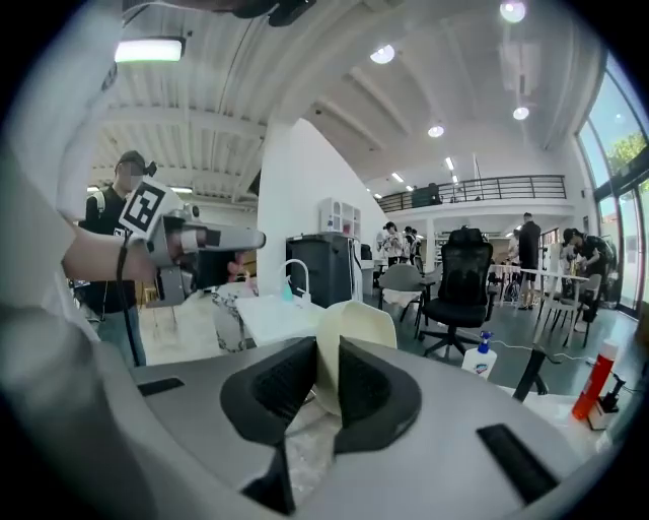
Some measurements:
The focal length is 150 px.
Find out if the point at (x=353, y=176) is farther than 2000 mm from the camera yes
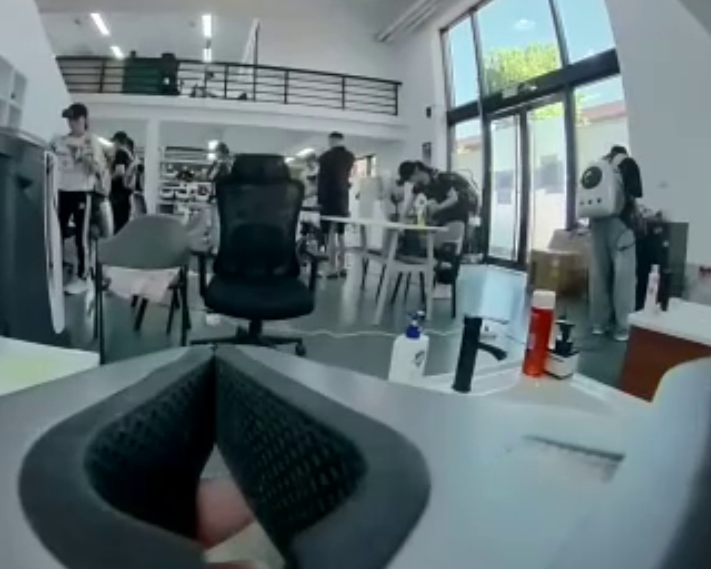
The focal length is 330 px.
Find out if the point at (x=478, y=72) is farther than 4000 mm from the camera yes
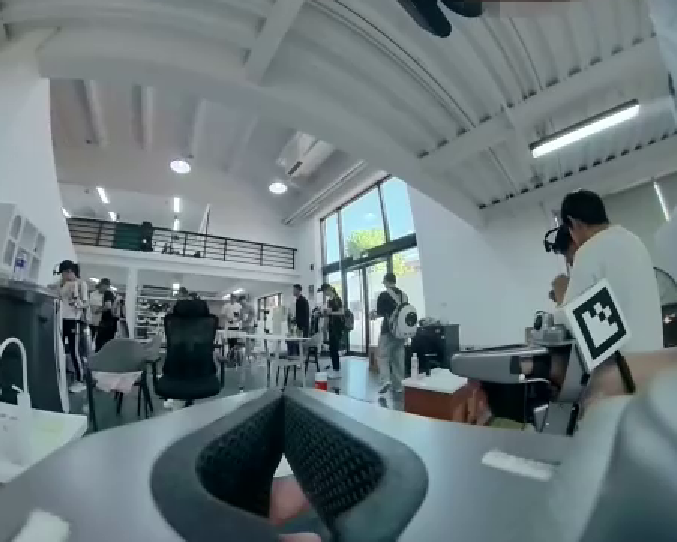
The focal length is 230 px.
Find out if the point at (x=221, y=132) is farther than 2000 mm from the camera yes
